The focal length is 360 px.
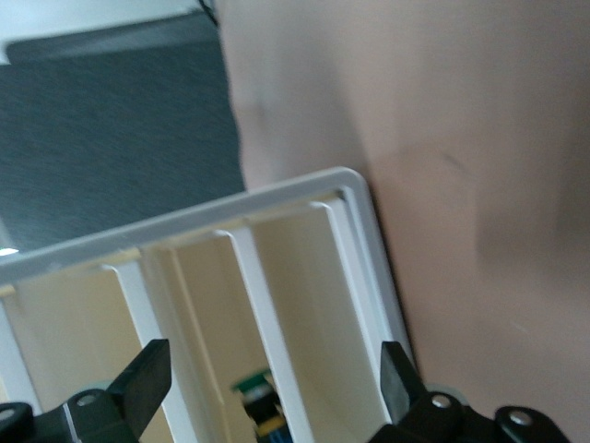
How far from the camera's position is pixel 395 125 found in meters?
0.200

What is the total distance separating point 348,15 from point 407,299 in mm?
182

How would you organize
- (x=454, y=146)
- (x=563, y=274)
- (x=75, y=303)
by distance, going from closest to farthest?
1. (x=563, y=274)
2. (x=454, y=146)
3. (x=75, y=303)

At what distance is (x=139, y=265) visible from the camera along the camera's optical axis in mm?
205

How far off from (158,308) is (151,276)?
0.020 m

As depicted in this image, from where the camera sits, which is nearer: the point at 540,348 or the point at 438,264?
the point at 540,348

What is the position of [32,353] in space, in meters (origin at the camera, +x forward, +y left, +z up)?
(0.200, 0.150, -0.072)

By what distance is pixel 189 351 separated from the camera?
0.261 m

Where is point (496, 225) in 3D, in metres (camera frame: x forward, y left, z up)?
(0.152, -0.085, 0.000)

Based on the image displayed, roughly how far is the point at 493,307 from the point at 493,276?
0.016 meters

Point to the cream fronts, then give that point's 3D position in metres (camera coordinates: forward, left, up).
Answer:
(313, 305), at (0.271, -0.012, -0.060)

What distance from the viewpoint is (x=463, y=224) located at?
0.171 metres

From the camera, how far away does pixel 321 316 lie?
27.2 cm

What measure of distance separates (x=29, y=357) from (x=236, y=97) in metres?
0.452

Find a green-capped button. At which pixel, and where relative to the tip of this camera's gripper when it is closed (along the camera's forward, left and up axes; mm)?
(258, 411), offset (128, 22, -90)

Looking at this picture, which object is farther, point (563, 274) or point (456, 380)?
point (456, 380)

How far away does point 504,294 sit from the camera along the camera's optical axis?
158 millimetres

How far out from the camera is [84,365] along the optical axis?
259 millimetres

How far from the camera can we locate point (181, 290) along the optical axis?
0.267 m
